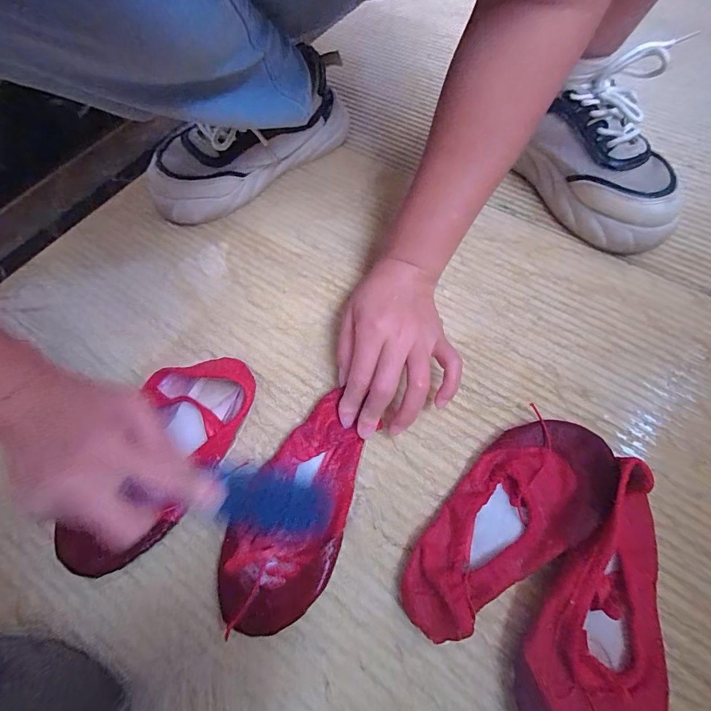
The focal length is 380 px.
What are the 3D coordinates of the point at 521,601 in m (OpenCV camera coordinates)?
(0.107, 0.159, 0.243)

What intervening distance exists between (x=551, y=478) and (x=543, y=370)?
9.4 centimetres

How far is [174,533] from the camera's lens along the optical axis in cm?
28.0

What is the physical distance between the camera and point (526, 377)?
12.35 inches

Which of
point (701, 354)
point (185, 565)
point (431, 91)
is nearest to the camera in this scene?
point (185, 565)

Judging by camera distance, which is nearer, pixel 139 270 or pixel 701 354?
pixel 701 354

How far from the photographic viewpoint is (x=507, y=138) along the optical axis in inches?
9.78

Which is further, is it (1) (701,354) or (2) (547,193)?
(2) (547,193)

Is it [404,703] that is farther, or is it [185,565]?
[185,565]

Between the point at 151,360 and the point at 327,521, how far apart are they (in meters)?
0.21

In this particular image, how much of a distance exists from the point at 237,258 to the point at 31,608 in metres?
0.32

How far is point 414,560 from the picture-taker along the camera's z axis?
0.25 m

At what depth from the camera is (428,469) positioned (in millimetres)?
288

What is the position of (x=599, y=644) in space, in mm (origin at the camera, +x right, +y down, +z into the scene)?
(150, 177, 230)

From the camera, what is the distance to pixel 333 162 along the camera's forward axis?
44.6 cm

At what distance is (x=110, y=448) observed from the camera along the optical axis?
0.768ft

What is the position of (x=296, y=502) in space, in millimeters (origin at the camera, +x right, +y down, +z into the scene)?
(-42, 106, 276)

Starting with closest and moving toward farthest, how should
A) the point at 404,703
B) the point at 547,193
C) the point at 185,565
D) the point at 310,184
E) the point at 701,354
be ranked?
the point at 404,703
the point at 185,565
the point at 701,354
the point at 547,193
the point at 310,184

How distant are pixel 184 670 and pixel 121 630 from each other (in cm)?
5.2

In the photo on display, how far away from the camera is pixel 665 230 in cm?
33.5

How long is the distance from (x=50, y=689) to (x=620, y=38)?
614 mm

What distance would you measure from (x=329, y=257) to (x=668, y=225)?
31.6 cm

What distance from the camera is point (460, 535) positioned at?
10.07 inches
